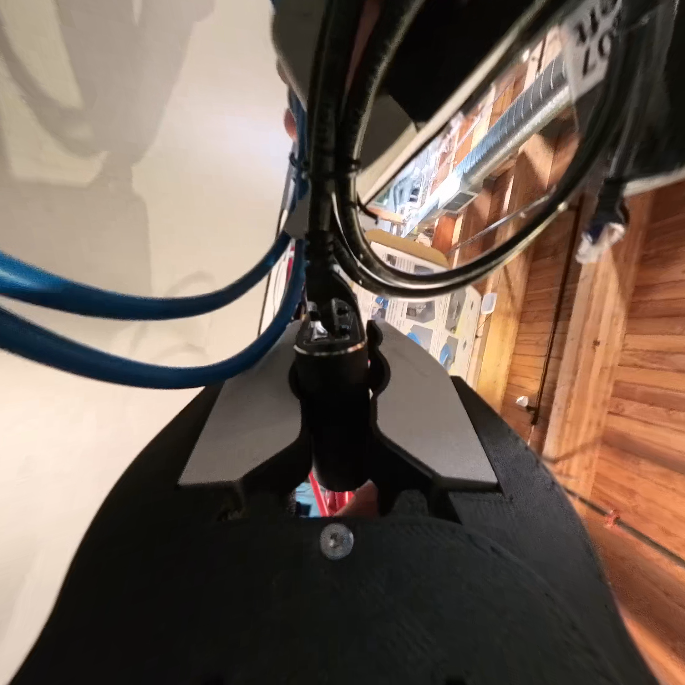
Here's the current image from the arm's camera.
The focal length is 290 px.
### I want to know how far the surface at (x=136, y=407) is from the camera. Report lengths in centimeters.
Roughly 15.1cm

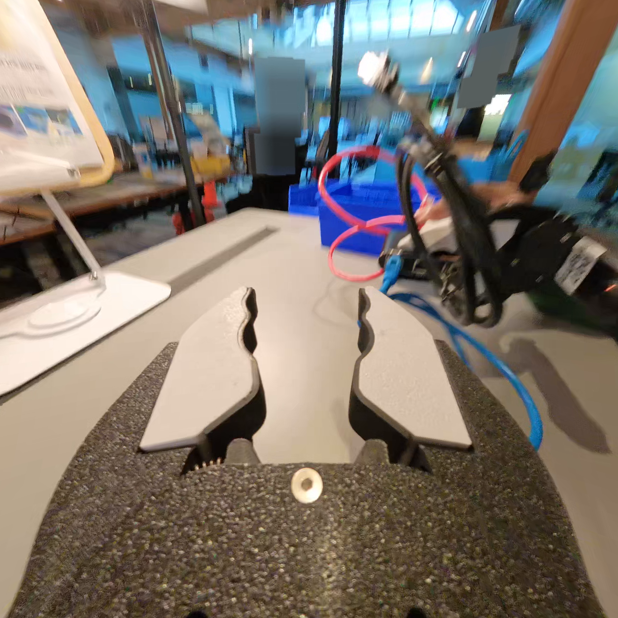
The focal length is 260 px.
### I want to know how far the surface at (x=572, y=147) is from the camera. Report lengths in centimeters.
Roughly 338.1cm

